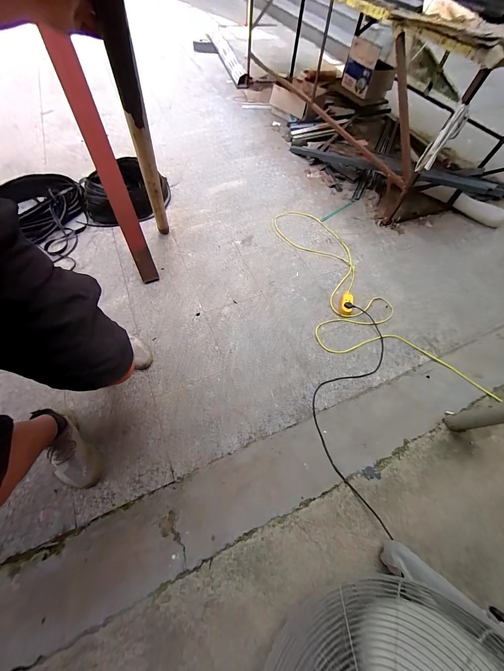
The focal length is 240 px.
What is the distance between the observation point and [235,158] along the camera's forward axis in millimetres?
1633

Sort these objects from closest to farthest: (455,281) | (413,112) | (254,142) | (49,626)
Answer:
(49,626) < (455,281) < (254,142) < (413,112)

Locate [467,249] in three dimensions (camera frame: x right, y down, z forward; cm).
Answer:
(128.1, -51.3, 142.2)

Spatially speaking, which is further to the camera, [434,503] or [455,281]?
[455,281]

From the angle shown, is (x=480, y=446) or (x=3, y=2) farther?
(x=480, y=446)

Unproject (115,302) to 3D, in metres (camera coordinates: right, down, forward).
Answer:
(-0.616, -0.150, 1.080)

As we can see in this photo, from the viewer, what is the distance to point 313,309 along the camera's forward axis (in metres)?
1.128

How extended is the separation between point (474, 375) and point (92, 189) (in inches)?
78.26

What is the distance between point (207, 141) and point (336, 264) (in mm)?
1396

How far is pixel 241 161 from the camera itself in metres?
1.636

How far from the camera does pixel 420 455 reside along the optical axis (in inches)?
31.84

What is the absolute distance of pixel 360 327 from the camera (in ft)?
3.603

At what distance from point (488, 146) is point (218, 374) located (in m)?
2.479

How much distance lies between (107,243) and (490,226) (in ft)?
7.504

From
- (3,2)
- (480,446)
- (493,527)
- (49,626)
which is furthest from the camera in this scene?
(480,446)

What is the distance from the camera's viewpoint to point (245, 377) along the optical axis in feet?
3.157

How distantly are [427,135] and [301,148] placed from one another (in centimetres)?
109.6

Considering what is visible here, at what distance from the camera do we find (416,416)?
0.888 meters

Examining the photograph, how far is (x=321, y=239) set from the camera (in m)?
1.346

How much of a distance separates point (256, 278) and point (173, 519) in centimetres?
99.8

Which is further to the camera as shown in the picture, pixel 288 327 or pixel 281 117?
pixel 281 117

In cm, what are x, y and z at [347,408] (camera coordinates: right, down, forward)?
(37.0, 28.2, 92.6)

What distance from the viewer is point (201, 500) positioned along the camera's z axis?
738mm
